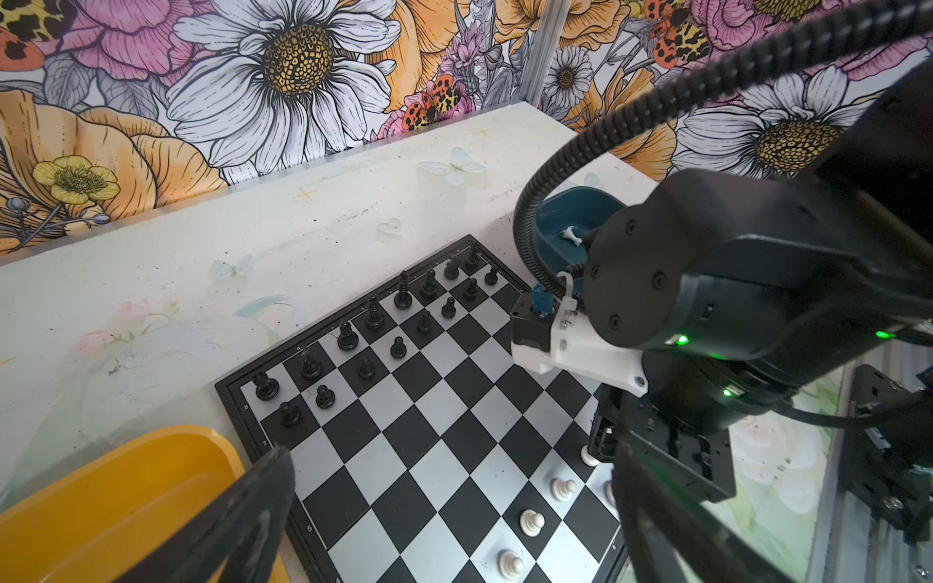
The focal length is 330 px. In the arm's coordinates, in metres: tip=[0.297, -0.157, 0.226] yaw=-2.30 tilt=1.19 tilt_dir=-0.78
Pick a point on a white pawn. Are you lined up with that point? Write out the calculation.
White pawn: at (532, 519)
Going straight down, the gripper lands at: (418, 542)
Gap right in the image ≈ 0.086 m
Gap up in the image ≈ 0.013 m
Image right, in the arm's axes = (cos(yaw), sin(yaw)) = (cos(-2.30), sin(-2.30)) = (-0.666, -0.746)
Image up, in the arm's axes = (-sin(yaw), cos(yaw)) = (0.746, -0.666)
Move = gap right * image right + gap up * image up = 0.086 * (-0.666, -0.746) + 0.013 * (0.746, -0.666) = (-0.048, -0.073) m
Target = tip + move = (0.297, -0.157) + (-0.048, -0.073) = (0.249, -0.230) m
Length of the move = sqrt((-0.048)^2 + (-0.073)^2) = 0.087 m
Lined up (within 0.02 m)? 0.087 >= 0.02, so no
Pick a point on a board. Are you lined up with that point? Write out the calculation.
Board: at (439, 448)
Going straight down, the gripper lands at: (418, 542)
Gap right in the image ≈ 0.014 m
Gap up in the image ≈ 0.061 m
Image right, in the arm's axes = (cos(yaw), sin(yaw)) = (cos(-2.30), sin(-2.30)) = (-0.666, -0.746)
Image up, in the arm's axes = (-sin(yaw), cos(yaw)) = (0.746, -0.666)
Move = gap right * image right + gap up * image up = 0.014 * (-0.666, -0.746) + 0.061 * (0.746, -0.666) = (0.036, -0.051) m
Target = tip + move = (0.297, -0.157) + (0.036, -0.051) = (0.333, -0.208) m
Length of the move = sqrt(0.036^2 + (-0.051)^2) = 0.062 m
Lined up (within 0.02 m)? 0.062 >= 0.02, so no
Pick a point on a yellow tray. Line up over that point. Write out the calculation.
Yellow tray: at (85, 527)
Going straight down, the gripper lands at: (418, 542)
Gap right in the image ≈ -0.220 m
Gap up in the image ≈ 0.007 m
Image right, in the arm's axes = (cos(yaw), sin(yaw)) = (cos(-2.30), sin(-2.30)) = (-0.666, -0.746)
Image up, in the arm's axes = (-sin(yaw), cos(yaw)) = (0.746, -0.666)
Move = gap right * image right + gap up * image up = -0.220 * (-0.666, -0.746) + 0.007 * (0.746, -0.666) = (0.152, 0.159) m
Target = tip + move = (0.297, -0.157) + (0.152, 0.159) = (0.449, 0.002) m
Length of the move = sqrt(0.152^2 + 0.159^2) = 0.220 m
Already lined up (within 0.02 m)? 0.220 >= 0.02, so no
